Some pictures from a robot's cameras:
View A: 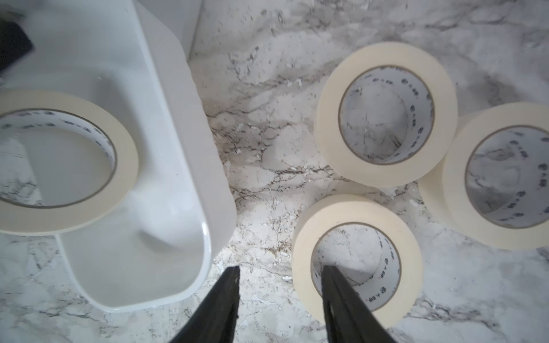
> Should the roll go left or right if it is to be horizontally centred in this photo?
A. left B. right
A
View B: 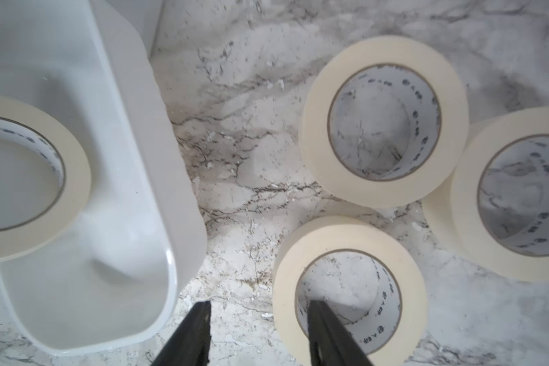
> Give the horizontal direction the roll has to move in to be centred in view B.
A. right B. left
B
